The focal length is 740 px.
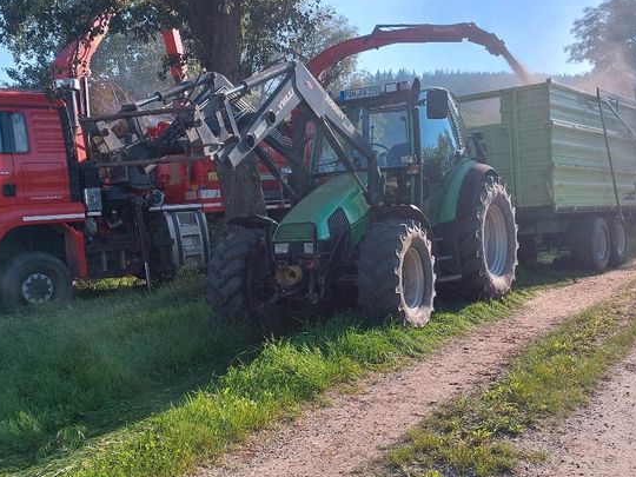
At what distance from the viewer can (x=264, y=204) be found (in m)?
11.4

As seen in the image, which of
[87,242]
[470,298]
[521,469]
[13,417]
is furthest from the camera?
[87,242]

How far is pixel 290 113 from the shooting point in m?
8.02

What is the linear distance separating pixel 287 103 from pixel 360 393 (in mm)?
3307

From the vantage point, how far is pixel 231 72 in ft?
36.5

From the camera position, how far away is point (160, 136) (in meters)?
9.28

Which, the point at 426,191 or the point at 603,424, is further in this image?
the point at 426,191

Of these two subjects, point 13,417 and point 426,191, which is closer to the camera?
point 13,417

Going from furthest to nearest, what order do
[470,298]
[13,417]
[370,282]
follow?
[470,298] → [370,282] → [13,417]

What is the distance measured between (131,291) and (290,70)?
518 cm

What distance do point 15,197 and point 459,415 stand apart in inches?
289

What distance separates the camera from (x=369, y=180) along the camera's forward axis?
8320 millimetres

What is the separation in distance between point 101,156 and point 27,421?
19.4ft

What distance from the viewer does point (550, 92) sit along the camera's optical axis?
36.7 ft

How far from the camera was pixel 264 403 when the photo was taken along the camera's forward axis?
549 cm

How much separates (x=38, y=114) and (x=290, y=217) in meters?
4.88

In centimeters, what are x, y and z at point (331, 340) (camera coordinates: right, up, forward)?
(13, -95, 683)

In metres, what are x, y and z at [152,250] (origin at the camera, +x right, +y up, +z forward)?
(-2.63, -0.20, 11.93)

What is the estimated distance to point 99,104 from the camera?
64.8 feet

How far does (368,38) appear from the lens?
12.3m

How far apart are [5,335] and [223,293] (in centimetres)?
225

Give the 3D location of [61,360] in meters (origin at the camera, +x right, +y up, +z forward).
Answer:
(-2.26, -1.09, 6.61)

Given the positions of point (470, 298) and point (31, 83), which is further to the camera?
point (31, 83)
